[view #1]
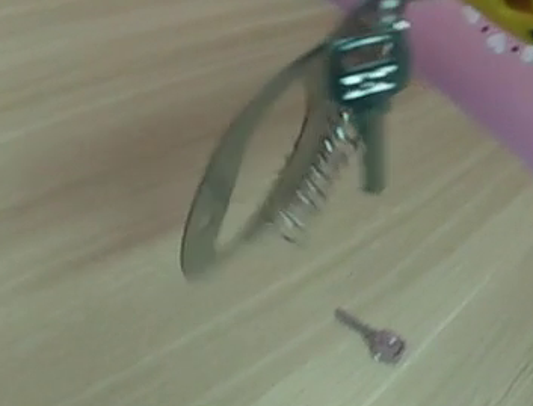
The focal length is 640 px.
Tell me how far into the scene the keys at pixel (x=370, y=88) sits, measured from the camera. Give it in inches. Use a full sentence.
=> Along the camera's viewing axis, the keys at pixel (x=370, y=88) are 6.6 inches out.
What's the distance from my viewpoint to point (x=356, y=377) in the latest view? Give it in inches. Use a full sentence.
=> By my estimate, point (x=356, y=377) in the latest view is 15.0 inches from the camera.
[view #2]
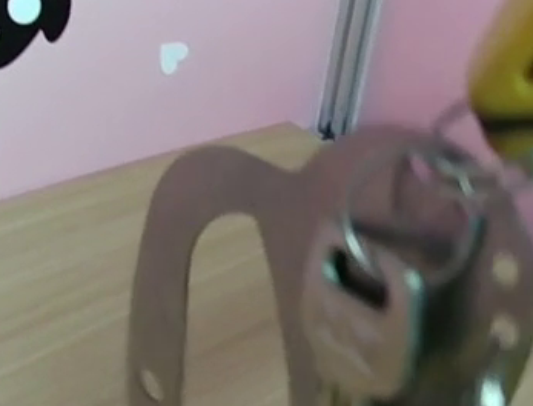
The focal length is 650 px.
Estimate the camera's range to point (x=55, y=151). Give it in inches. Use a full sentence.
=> Relative to the camera, point (x=55, y=151) sits at a depth of 24.0 inches.
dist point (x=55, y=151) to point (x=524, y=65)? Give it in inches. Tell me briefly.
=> The 3D distance between point (x=55, y=151) and point (x=524, y=65) comes to 23.2 inches.
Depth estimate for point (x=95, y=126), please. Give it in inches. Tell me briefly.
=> Point (x=95, y=126) has a depth from the camera of 24.8 inches.
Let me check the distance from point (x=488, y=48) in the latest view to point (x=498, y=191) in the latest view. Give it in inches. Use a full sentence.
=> The 3D distance between point (x=488, y=48) in the latest view and point (x=498, y=191) in the latest view comes to 0.7 inches.
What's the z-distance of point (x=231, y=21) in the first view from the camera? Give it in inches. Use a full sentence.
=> From the lens, point (x=231, y=21) in the first view is about 24.9 inches away.
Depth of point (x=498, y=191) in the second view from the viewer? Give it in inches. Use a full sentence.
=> The distance from the camera to point (x=498, y=191) in the second view is 3.1 inches.
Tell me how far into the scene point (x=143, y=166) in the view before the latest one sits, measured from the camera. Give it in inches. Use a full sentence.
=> The distance between the lens and point (x=143, y=166) in the view before the latest one is 18.0 inches.
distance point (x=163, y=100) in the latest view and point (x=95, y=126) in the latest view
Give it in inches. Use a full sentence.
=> The 3D distance between point (x=163, y=100) in the latest view and point (x=95, y=126) in the latest view comes to 3.2 inches.
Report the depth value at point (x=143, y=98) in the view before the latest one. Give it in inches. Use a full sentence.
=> Point (x=143, y=98) in the view before the latest one appears at a camera distance of 20.1 inches.
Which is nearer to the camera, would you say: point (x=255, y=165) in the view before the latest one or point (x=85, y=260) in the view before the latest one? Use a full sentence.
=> Between point (x=255, y=165) in the view before the latest one and point (x=85, y=260) in the view before the latest one, the one that comes first in depth is point (x=85, y=260) in the view before the latest one.
